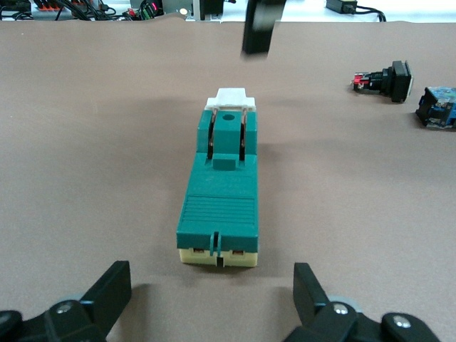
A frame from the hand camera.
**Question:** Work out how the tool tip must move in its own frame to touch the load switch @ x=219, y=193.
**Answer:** right 0.4 cm, up 5.0 cm, forward 0.5 cm

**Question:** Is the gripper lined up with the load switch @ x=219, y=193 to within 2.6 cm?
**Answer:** no

